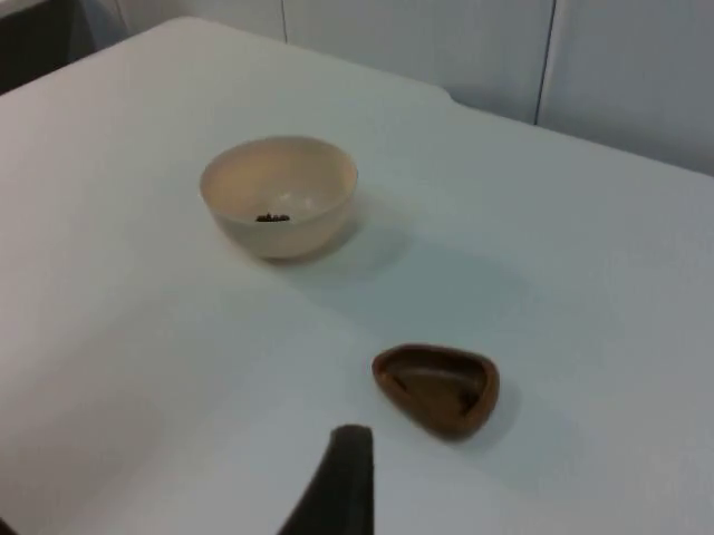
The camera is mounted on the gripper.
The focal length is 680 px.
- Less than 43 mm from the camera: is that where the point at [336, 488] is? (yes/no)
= no
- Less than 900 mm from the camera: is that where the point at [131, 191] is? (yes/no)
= yes
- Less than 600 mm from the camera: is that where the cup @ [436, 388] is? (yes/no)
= yes
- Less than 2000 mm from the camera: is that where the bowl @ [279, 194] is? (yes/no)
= yes
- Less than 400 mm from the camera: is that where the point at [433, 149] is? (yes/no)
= no
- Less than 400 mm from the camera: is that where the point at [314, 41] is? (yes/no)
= no
